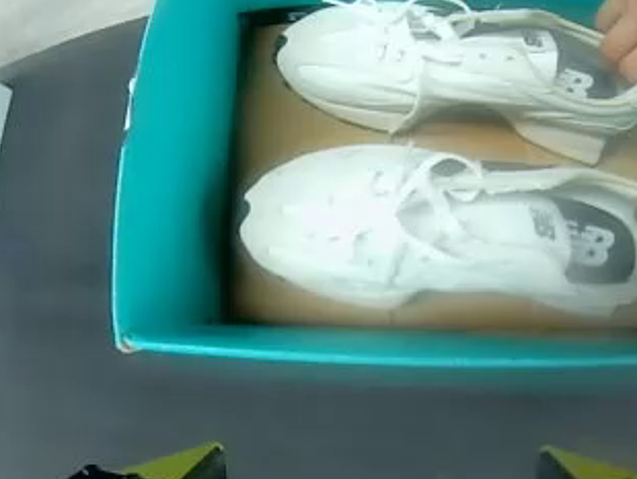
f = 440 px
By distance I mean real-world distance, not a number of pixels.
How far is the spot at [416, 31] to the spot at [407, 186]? 11.2cm.
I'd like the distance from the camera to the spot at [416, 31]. 26.3cm.
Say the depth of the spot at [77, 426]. 37.1cm.
